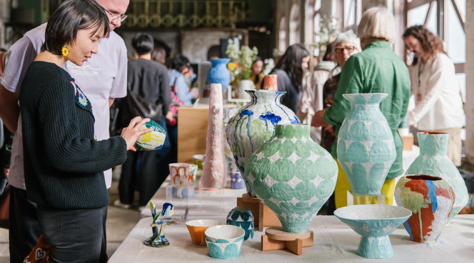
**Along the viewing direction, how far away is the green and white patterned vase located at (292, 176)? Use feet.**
7.1

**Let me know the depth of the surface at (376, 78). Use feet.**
10.2

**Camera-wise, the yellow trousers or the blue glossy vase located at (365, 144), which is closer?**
blue glossy vase

